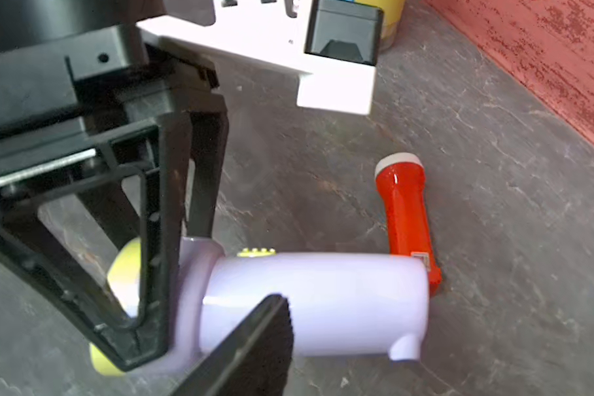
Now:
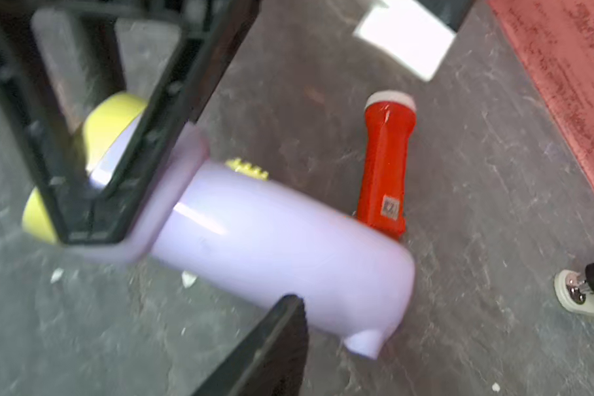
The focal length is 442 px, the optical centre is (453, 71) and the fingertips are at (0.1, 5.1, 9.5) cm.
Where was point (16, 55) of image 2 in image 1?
[32, 248]
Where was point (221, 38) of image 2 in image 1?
[173, 163]
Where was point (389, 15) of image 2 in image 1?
[314, 79]
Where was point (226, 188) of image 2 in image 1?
[240, 272]
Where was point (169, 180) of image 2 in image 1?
[189, 286]
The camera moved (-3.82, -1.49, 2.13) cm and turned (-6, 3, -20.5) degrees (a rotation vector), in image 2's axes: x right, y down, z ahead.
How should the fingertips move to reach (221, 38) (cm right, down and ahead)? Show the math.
Same point in image 1: (173, 163)
Lens distortion: small
With the camera's turn undone = (173, 163) rotated by (6, -3, 20.5) degrees = (134, 8)
Shift in x = 134 - 221 = -87 px
Pixels from centre = 134 - 453 = -319 px
Depth = (focal length · move right - pixels from centre · move ahead) / shift = (442 · (-3.82) - (-319) · 2.13) / (-87) = (-1688.44 - (-679.47)) / (-87) = -1008.97 / (-87) = 11.6 cm
Right of the camera = (x - centre x) · depth / focal length = (221 - 453) · 11.6 / 442 = -6.1 cm
Down from the camera = (y - centre y) · depth / focal length = (38 - 71) · 11.6 / 442 = -0.9 cm
From the fingertips = (right, down, depth) - fingertips = (-6.1, -0.9, 11.6) - (0.1, 5.1, 9.5) = (-6.2, -6.0, 2.1) cm
Between the fingers? no
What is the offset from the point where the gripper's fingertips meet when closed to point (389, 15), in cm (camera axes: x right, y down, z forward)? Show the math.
Same point in image 1: (314, 79)
Lens distortion: small
With the camera's turn undone = (314, 79) rotated by (6, -3, 20.5) degrees = (302, -22)
Shift in x = 302 - 389 = -87 px
Pixels from centre = 302 - 453 = -151 px
Depth = (focal length · move right - pixels from centre · move ahead) / shift = (442 · (-3.82) - (-151) · 2.13) / (-87) = (-1688.44 - (-321.63)) / (-87) = -1366.81 / (-87) = 15.7 cm
Right of the camera = (x - centre x) · depth / focal length = (389 - 453) · 15.7 / 442 = -2.3 cm
Down from the camera = (y - centre y) · depth / focal length = (15 - 71) · 15.7 / 442 = -2.0 cm
From the fingertips = (right, down, depth) - fingertips = (-2.3, -2.0, 15.7) - (0.1, 5.1, 9.5) = (-2.4, -7.1, 6.2) cm
Between the fingers? no
